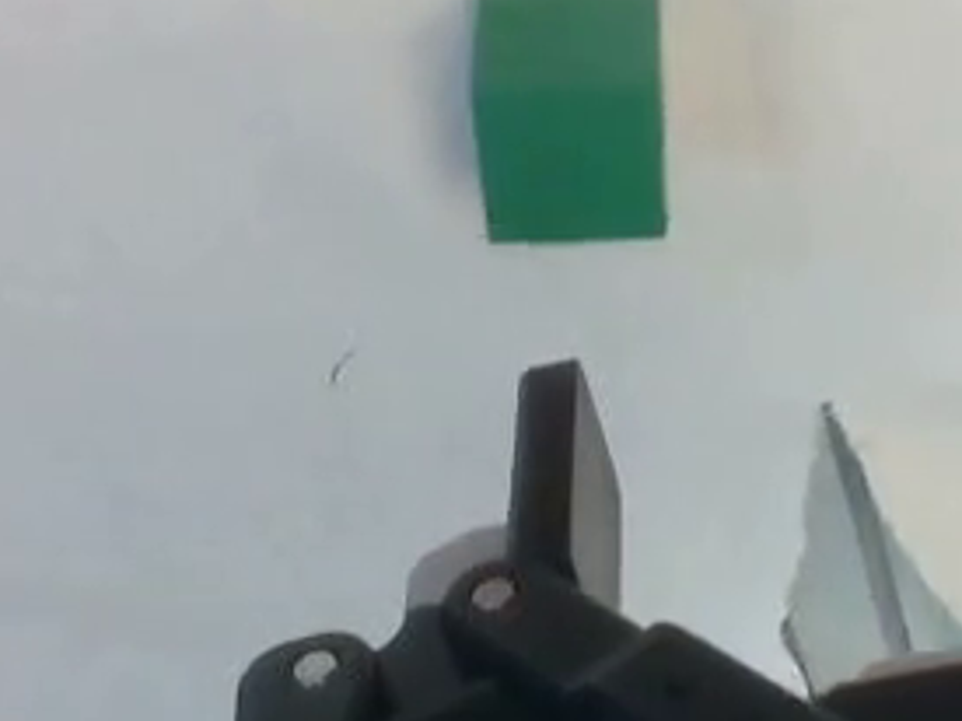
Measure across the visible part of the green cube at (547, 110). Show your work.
Actual size ~ 4.9 cm
Edges: (474, 113), (666, 106)
Size in the image = sqrt((666 - 474)**2 + (113 - 106)**2) = 192 px
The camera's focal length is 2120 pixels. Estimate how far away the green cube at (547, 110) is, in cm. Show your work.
Depth = focal length * actual size / size in the image = 2120 * 4.9 / 192 = 54.1 cm
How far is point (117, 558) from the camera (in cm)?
72.8
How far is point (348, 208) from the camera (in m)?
0.623
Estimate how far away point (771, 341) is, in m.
0.664
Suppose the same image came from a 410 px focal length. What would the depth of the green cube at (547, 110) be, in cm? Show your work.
Depth = focal length * actual size / size in the image = 410 * 4.9 / 192 = 10.5 cm
